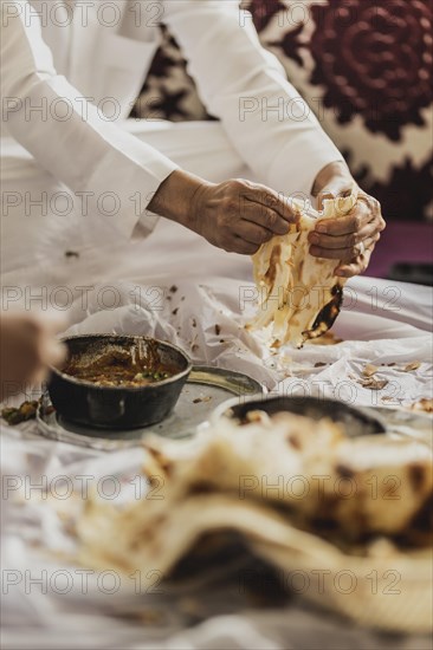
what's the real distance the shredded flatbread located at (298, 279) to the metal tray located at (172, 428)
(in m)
0.38 meters

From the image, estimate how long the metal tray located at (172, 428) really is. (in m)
0.27 meters

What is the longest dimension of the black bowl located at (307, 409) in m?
0.17 meters

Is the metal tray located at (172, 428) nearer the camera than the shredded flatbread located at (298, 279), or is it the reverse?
the metal tray

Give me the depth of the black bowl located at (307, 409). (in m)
1.51 meters

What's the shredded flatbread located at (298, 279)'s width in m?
0.12 meters

